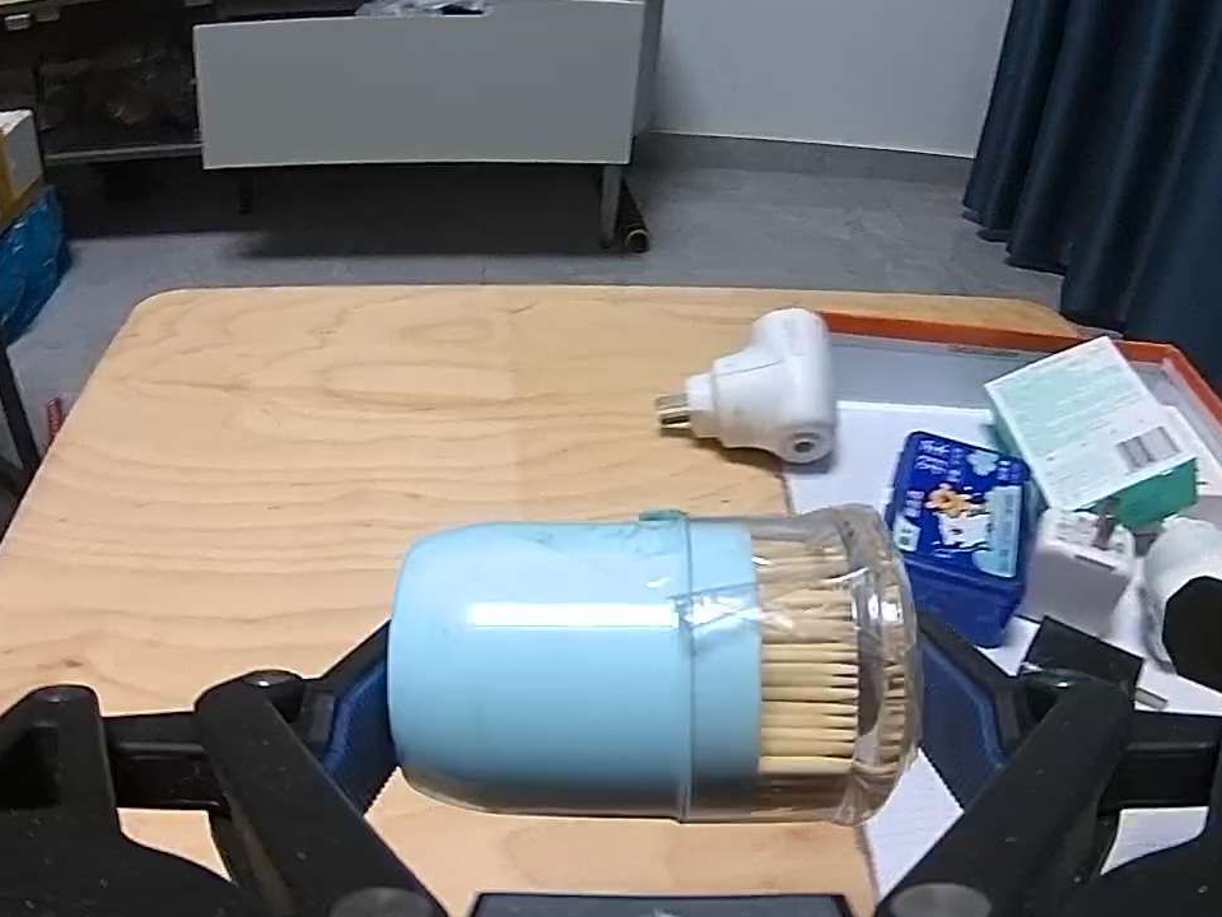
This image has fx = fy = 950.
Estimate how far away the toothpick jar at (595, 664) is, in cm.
11.2
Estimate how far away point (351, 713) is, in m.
0.100
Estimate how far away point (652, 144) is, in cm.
170.2
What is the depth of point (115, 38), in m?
1.117
